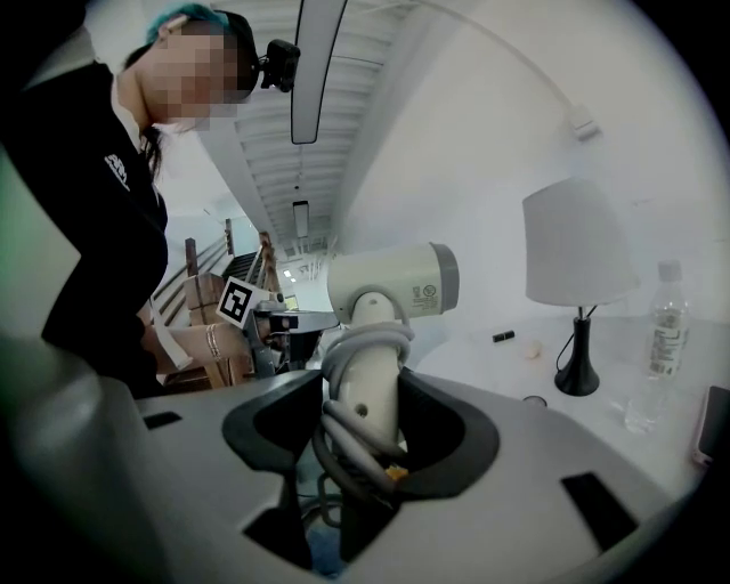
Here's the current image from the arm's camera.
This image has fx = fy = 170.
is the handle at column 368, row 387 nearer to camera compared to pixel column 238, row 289 yes
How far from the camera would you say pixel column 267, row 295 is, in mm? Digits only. 280
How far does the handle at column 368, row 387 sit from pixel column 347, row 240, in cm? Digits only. 276.3
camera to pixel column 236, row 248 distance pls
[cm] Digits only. 417.1
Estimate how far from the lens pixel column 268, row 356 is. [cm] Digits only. 24.5
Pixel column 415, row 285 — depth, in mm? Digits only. 139
